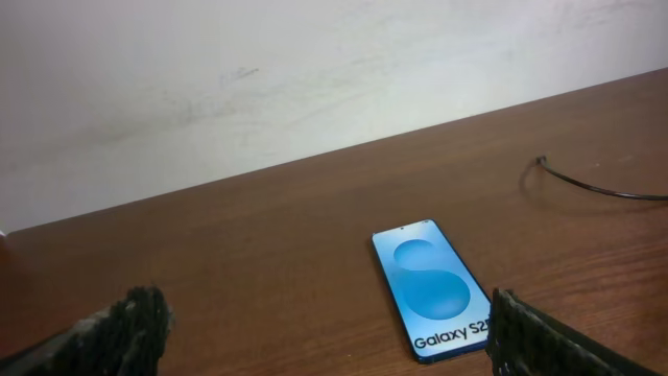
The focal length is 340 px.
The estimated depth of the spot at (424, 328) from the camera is 274 mm.
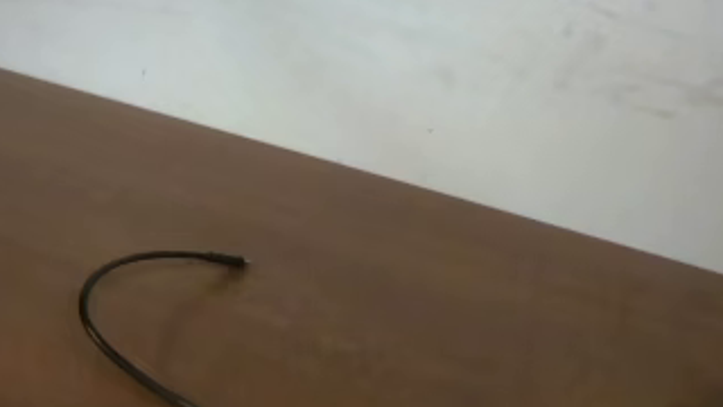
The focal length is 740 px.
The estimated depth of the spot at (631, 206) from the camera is 605 mm.
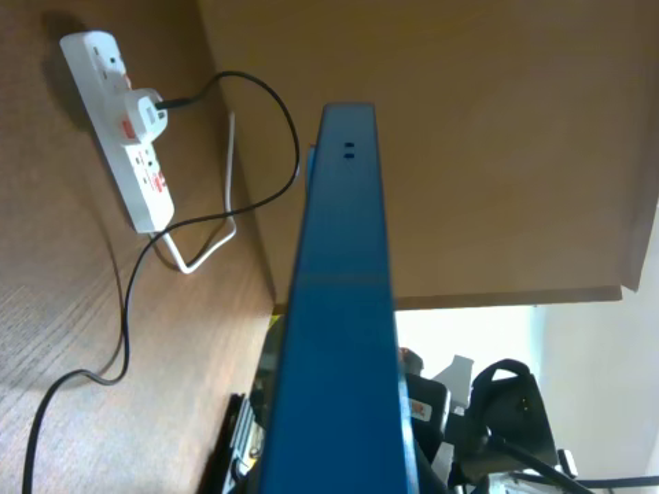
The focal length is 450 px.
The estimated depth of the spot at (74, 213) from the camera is 418 mm.
